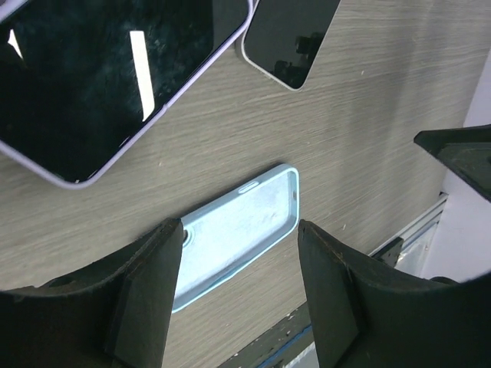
Q: How far forward, along the gripper's axis, is the phone at (281,40) from the tips of the jaws?
A: about 12.8 cm
Q: In image terms, is the phone at (281,40) left of the end effector?
A: nope
Q: Which direction, left or right, aligns the end effector with the lilac case at (5,149)?
A: left
